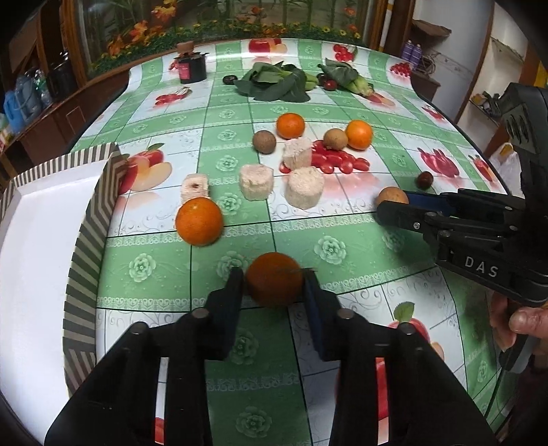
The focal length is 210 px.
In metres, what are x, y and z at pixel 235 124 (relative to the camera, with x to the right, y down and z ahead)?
(-0.042, -0.118, 0.227)

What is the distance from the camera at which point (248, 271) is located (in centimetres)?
11.3

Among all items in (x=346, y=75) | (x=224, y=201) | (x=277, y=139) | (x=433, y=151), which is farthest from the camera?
(x=346, y=75)

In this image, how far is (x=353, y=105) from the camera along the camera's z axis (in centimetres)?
28.7

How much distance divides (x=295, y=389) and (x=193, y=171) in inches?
7.35

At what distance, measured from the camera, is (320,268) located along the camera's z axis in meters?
0.135

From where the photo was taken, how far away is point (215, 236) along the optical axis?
0.134m

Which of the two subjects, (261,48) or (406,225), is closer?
(406,225)

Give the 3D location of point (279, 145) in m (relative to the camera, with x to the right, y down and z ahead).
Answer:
(0.008, -0.081, 0.205)

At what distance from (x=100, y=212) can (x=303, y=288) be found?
0.158 metres

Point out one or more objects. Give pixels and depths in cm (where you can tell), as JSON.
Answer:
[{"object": "dark jar", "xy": [190, 68], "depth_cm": 29.8}, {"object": "white box", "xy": [37, 247]}, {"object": "orange", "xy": [274, 283], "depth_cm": 10.7}]

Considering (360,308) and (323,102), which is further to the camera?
(323,102)

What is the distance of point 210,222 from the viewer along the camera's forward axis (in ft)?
0.416

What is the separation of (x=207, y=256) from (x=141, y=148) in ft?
0.551

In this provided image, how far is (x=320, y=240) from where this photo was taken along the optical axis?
147 mm

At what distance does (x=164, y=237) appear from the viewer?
0.142 m

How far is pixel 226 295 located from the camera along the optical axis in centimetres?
9.1

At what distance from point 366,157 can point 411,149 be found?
3.85 inches
